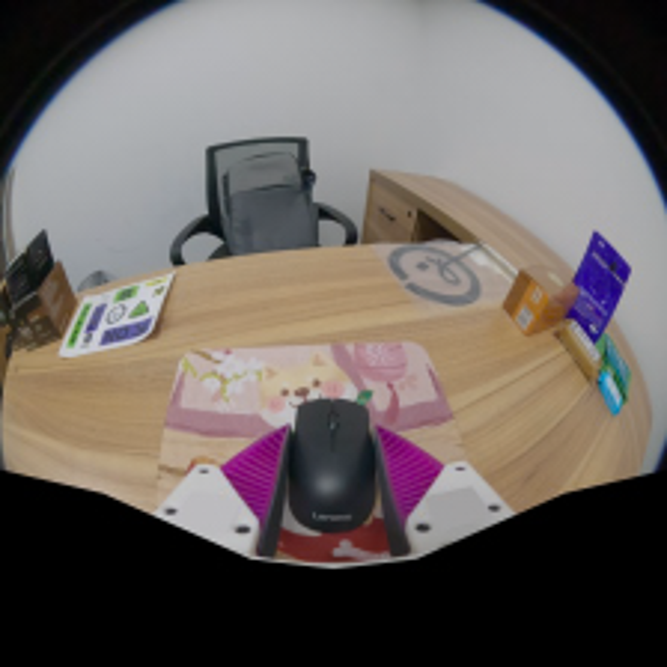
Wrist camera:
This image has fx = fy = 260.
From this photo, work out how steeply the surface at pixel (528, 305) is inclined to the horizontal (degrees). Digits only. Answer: 89
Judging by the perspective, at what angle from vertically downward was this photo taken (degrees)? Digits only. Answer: 44
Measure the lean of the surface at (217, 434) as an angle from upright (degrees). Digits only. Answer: 89
